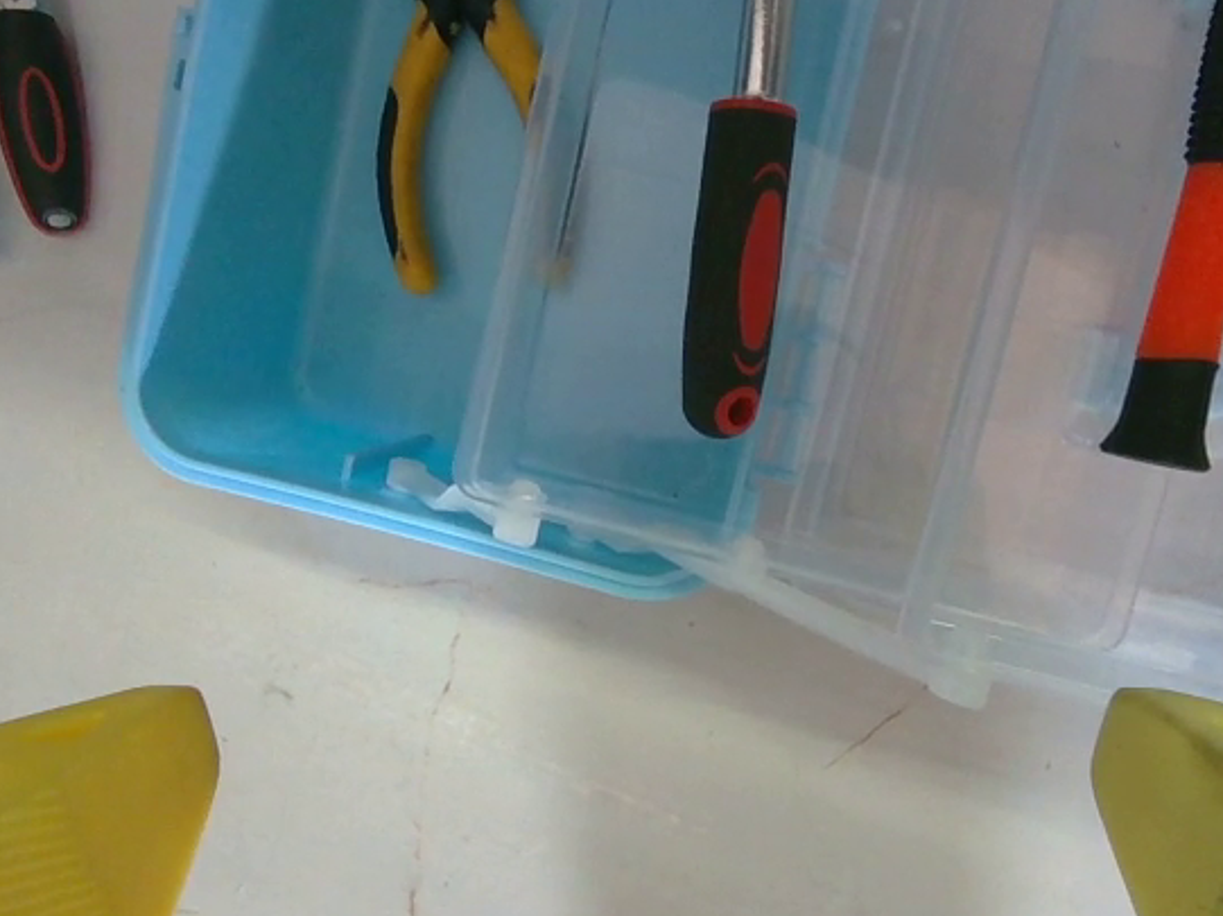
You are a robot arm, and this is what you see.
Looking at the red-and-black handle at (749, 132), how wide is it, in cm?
Approx. 1.7 cm

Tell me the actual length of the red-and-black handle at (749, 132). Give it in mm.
Approx. 67 mm

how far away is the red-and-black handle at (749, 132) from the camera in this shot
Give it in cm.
Approx. 17.2 cm

